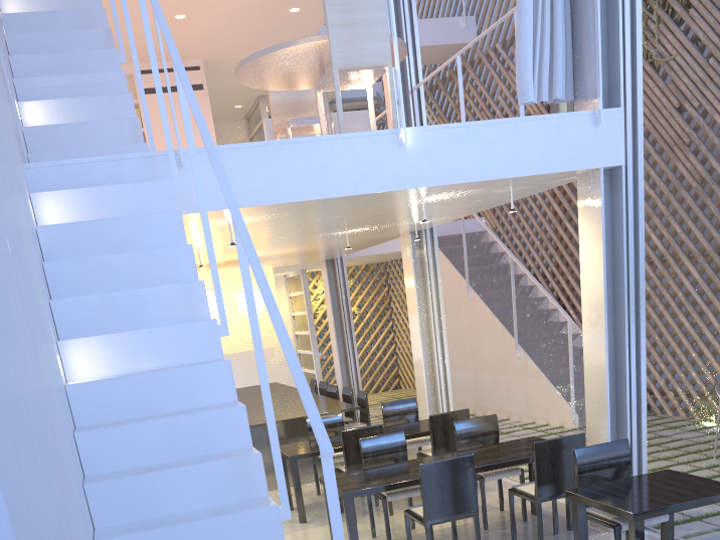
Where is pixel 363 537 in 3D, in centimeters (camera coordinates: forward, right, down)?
(334, 1, 105)

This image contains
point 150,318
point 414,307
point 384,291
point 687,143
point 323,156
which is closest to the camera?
point 150,318

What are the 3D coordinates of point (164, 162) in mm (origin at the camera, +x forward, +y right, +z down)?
(2610, -545, -271)

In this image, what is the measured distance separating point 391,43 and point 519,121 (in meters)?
0.59

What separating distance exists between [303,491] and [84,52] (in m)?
2.18

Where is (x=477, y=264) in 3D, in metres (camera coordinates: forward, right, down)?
(6.69, 0.87, -0.02)

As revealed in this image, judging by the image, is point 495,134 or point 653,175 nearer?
point 495,134

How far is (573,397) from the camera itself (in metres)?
5.18

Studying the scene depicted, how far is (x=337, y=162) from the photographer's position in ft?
9.02

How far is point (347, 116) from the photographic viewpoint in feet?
14.4

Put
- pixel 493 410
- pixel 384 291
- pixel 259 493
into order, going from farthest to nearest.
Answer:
pixel 384 291 → pixel 493 410 → pixel 259 493

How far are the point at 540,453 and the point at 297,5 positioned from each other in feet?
12.2

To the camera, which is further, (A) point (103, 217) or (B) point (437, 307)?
(B) point (437, 307)

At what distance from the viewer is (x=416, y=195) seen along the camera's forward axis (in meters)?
3.03

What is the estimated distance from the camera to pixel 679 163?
518 cm

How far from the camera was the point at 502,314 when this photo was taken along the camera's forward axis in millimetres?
6174

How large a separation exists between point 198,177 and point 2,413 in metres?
1.31

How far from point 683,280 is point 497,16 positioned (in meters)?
2.65

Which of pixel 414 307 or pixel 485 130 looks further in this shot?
pixel 414 307

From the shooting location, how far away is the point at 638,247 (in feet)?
9.96

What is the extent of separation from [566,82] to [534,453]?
1.19 meters

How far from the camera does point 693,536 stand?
9.25ft

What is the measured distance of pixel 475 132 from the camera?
9.44 ft
